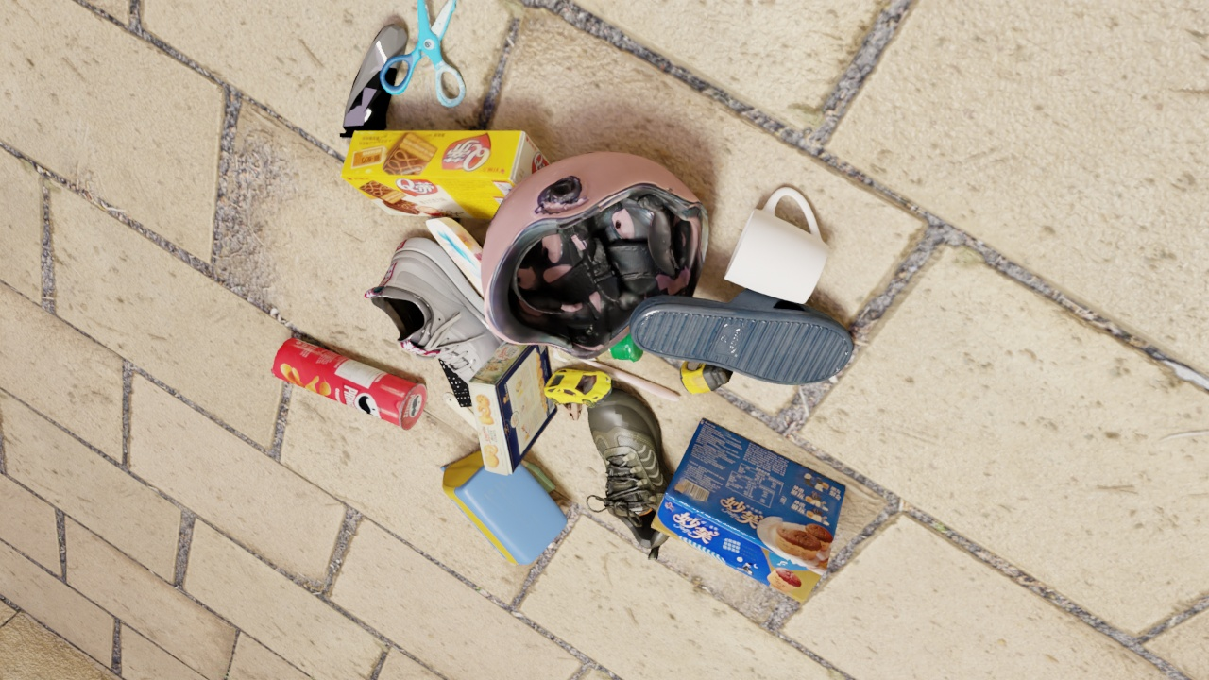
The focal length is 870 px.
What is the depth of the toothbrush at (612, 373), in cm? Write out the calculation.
Edges: (554, 353), (681, 397)
Real span across the line of sight ≈ 17.6 cm
Apparent span = sqrt((681 - 554)^2 + (397 - 353)^2) = 134 px
Distance from the camera = focal length * real span / apparent span = 870 * 17.6 / 134 = 114.3 cm
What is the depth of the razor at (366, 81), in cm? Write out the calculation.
Edges: (389, 23), (363, 130)
Real span across the line of sight ≈ 12.9 cm
Apparent span = sqrt((389 - 363)^2 + (130 - 23)^2) = 110 px
Distance from the camera = focal length * real span / apparent span = 870 * 12.9 / 110 = 102.0 cm
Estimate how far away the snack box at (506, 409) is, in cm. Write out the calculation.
Edges: (500, 345), (518, 466)
Real span across the line of sight ≈ 16.0 cm
Apparent span = sqrt((518 - 500)^2 + (466 - 345)^2) = 122 px
Distance from the camera = focal length * real span / apparent span = 870 * 16.0 / 122 = 114.1 cm
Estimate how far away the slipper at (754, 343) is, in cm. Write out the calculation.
Edges: (637, 307), (849, 359)
Real span across the line of sight ≈ 24.4 cm
Apparent span = sqrt((849 - 637)^2 + (359 - 307)^2) = 218 px
Distance from the camera = focal length * real span / apparent span = 870 * 24.4 / 218 = 97.4 cm
